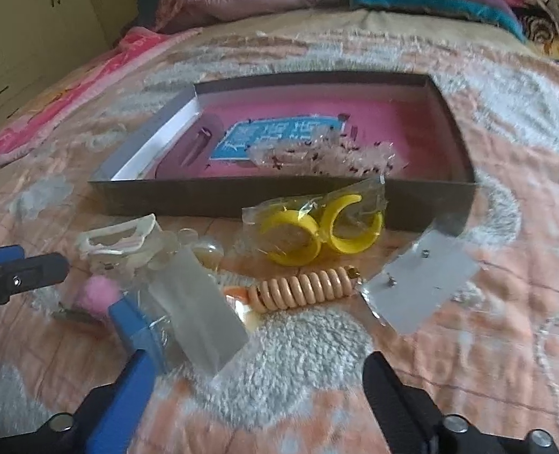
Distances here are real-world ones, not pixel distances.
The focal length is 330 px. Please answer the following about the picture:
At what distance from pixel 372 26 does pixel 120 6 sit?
8.055ft

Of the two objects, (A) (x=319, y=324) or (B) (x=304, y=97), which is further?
(B) (x=304, y=97)

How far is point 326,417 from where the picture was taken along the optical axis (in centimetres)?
13.8

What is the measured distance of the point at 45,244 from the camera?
0.268 meters

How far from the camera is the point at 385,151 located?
0.234m

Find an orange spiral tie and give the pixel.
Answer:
(304, 290)

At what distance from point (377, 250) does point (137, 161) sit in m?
0.253

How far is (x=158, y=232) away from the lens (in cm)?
23.9

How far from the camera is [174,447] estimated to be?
0.442ft

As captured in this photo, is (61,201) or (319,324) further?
(61,201)

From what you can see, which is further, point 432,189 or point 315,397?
point 432,189

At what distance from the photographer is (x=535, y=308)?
0.150 m

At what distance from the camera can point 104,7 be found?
6.874 feet

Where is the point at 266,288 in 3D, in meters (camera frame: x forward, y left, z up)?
(0.185, 0.007, -0.035)

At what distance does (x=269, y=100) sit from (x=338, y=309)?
300mm

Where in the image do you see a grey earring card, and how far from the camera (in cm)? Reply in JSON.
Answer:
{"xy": [423, 279], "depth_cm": 17.1}

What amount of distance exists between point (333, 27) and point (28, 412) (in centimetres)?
96.6

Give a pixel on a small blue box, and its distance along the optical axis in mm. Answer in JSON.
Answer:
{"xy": [138, 330], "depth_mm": 146}

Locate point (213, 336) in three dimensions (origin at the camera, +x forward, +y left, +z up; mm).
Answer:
(157, 33, -55)

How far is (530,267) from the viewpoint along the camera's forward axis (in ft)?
0.552

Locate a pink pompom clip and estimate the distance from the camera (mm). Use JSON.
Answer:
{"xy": [98, 293], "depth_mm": 181}
